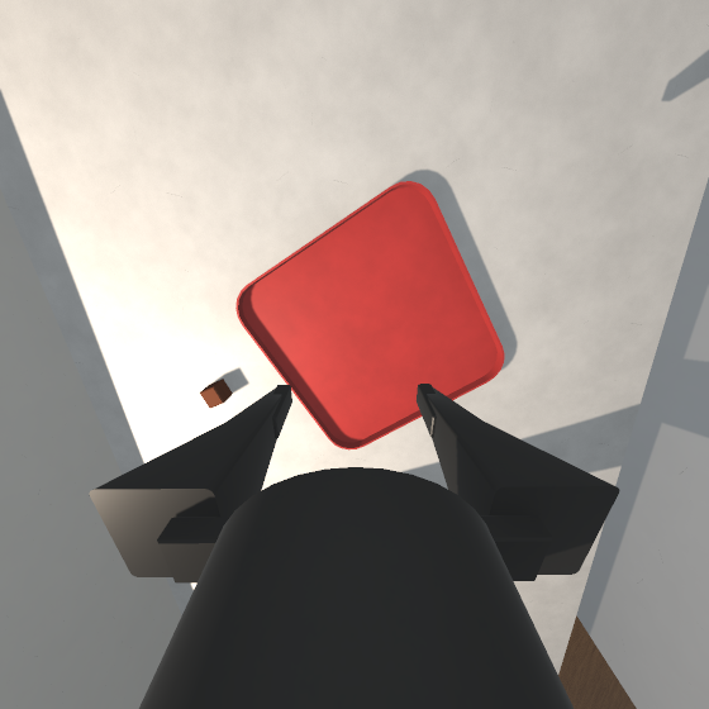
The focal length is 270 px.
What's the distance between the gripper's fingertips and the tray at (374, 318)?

21.0 cm.

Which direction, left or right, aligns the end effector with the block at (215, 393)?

Left.

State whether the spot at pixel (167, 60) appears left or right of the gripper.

Left.

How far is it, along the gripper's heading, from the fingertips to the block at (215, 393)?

17.7 cm.

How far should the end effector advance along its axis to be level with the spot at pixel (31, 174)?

22.0 cm.

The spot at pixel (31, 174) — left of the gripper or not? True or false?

True.

